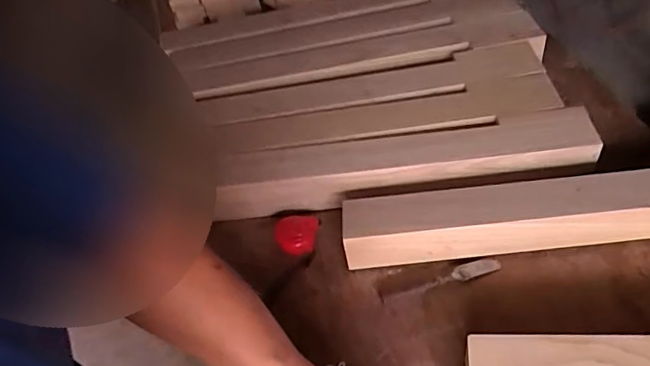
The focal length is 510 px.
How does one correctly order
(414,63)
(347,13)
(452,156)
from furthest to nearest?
(347,13)
(414,63)
(452,156)

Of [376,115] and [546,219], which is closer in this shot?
[546,219]

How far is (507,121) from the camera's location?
84.9cm

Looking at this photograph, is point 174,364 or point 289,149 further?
point 289,149

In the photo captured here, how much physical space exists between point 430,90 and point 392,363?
0.509 m

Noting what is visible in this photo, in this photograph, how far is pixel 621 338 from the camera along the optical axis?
55.9cm

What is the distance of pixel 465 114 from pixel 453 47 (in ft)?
0.688

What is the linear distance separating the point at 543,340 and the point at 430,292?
189 millimetres

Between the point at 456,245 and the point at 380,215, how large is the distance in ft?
0.405

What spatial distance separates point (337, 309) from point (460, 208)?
0.236 m

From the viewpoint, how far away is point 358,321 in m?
0.721

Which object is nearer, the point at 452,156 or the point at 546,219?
the point at 546,219

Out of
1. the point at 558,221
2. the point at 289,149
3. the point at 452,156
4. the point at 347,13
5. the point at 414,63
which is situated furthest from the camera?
the point at 347,13

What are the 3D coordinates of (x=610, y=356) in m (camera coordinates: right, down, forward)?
(0.334, 0.202, 0.548)

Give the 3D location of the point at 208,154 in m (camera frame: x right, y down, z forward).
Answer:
(-0.193, -0.046, 0.914)

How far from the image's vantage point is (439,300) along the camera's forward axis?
2.360ft

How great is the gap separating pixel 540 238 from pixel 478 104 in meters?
0.279

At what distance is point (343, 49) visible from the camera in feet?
3.676

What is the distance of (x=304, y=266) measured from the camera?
79.5cm

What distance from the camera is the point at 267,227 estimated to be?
0.905 m

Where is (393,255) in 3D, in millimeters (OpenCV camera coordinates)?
(105, 111, 766)

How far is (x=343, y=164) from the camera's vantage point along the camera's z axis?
2.785ft

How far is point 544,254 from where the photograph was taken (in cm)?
75.7
